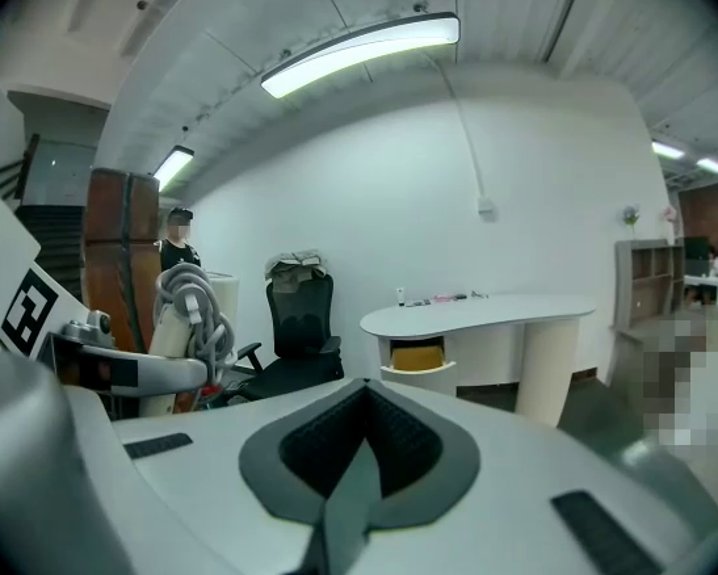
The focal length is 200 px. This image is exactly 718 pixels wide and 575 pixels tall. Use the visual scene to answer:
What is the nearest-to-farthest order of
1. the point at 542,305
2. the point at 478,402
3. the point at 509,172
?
1. the point at 542,305
2. the point at 509,172
3. the point at 478,402

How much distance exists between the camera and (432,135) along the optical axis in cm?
107.0

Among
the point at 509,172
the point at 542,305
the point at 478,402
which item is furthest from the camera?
the point at 478,402

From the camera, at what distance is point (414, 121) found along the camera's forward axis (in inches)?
42.97

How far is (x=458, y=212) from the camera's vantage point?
3.579 ft

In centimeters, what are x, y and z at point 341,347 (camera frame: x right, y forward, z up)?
(-13.2, 148.4, -45.8)

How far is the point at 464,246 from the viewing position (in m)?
1.11

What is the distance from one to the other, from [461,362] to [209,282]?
142.2 centimetres

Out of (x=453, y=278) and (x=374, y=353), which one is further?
(x=374, y=353)

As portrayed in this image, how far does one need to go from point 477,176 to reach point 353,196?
0.82m

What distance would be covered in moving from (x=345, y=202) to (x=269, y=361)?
1600 millimetres

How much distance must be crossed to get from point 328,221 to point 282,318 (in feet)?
2.51

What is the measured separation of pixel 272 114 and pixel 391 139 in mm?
1169

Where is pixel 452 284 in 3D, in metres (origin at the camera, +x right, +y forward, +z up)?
(0.579, 1.159, 0.020)

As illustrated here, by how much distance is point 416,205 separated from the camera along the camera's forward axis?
3.850 feet

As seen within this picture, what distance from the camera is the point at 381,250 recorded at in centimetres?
128.9

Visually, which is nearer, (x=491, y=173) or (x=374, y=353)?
(x=491, y=173)

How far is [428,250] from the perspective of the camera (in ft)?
3.89

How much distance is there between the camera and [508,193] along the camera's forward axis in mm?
963

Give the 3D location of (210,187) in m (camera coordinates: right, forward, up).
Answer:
(-1.733, 1.856, 1.157)

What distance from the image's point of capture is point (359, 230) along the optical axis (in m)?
1.32

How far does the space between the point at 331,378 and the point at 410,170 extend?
137.0cm

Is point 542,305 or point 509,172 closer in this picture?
point 542,305
